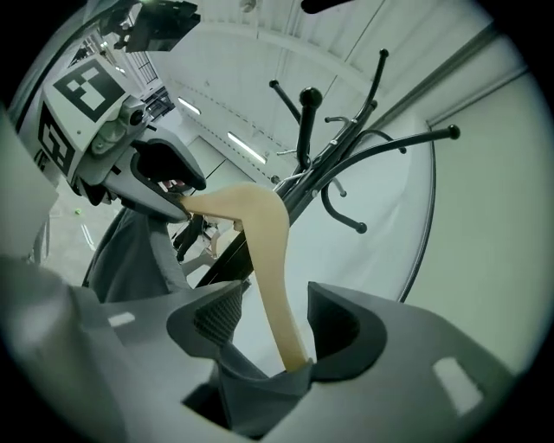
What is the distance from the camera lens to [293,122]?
1989 mm

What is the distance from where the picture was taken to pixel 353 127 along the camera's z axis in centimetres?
21.5

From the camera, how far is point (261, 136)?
290.0 centimetres

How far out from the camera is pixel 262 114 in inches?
88.42

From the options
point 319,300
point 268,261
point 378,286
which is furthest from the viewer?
point 378,286

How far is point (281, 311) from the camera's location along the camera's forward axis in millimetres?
127

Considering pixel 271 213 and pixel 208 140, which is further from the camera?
pixel 208 140

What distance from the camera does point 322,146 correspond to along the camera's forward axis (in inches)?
80.36

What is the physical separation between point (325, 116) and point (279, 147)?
5.011 ft

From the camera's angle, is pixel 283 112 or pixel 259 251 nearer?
pixel 259 251

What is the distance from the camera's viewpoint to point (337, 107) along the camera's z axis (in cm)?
128.6

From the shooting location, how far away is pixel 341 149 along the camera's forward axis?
211mm

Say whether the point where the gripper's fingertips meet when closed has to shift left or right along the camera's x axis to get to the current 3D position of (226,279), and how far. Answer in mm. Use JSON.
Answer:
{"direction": "left", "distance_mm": 60}

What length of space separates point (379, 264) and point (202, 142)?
266.65 inches

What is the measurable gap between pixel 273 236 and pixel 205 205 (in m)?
0.090

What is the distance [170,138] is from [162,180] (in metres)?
0.056

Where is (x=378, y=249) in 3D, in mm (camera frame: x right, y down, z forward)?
(294, 88, 309)

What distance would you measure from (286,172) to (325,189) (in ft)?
12.168

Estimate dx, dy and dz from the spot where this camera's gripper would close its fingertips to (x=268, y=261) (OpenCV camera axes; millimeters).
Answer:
(0, -7, 29)

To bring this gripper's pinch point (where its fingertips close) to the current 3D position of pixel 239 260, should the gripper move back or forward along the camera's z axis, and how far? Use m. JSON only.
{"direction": "forward", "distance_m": 0.057}

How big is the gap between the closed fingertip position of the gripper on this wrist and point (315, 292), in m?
0.042

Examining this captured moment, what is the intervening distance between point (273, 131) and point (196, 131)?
4.660 meters

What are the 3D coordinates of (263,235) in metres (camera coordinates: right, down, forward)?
(-0.013, 0.018, 0.139)

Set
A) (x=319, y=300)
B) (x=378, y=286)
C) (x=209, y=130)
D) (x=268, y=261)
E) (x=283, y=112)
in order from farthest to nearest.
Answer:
(x=209, y=130) > (x=283, y=112) > (x=378, y=286) > (x=268, y=261) > (x=319, y=300)

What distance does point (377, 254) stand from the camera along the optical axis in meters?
0.301

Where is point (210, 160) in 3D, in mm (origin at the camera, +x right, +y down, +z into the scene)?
(-2770, -2504, 5006)
